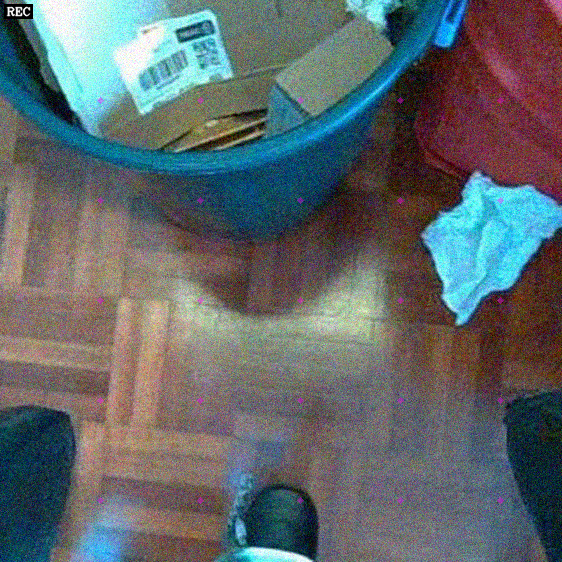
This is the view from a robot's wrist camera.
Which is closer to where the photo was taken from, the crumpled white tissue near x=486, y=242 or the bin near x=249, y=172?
the bin
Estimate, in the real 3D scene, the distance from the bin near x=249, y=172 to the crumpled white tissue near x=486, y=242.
28.7 cm
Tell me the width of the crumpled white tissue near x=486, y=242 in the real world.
11.4 cm
